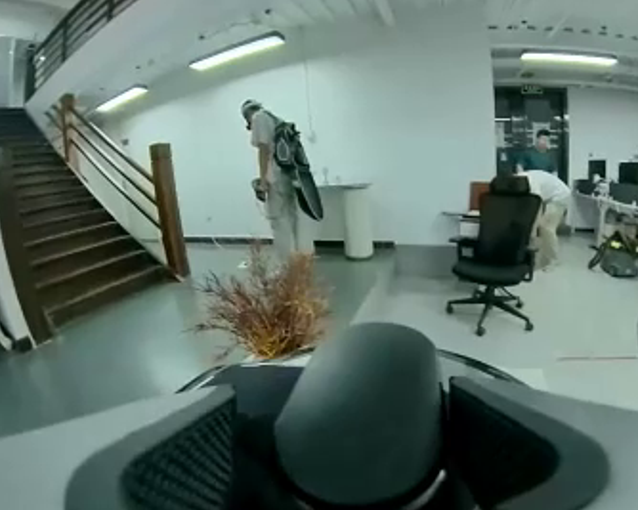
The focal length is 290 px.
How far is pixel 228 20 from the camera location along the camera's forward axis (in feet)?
8.089

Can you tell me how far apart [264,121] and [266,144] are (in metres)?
0.195

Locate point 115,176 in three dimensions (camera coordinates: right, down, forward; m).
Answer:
(-2.493, -0.939, 3.081)

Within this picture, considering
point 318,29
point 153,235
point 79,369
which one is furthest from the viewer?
point 153,235

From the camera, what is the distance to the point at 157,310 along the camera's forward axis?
2055 mm

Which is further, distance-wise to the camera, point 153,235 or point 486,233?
point 153,235

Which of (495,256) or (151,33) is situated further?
(151,33)

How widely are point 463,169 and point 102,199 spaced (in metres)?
4.234

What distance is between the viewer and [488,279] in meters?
1.830

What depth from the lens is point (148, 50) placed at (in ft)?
9.170

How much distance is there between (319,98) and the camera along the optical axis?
2979 millimetres

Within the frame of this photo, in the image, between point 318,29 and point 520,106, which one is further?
point 520,106

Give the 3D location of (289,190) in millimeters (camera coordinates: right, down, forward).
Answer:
(-248, -539, 2351)

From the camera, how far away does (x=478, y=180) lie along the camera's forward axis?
103.47 inches

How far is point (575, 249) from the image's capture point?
3.293 metres

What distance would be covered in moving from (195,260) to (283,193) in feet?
5.270

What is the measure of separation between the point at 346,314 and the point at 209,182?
118.94 inches

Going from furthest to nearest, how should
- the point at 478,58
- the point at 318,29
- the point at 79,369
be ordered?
the point at 318,29, the point at 478,58, the point at 79,369

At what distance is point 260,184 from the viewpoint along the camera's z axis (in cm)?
229.0

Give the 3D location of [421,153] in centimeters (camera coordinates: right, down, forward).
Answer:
(104.7, -104.7, 276.1)

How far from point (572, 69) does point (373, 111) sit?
350.4cm

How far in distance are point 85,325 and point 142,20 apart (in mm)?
2968

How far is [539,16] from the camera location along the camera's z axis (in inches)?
81.30
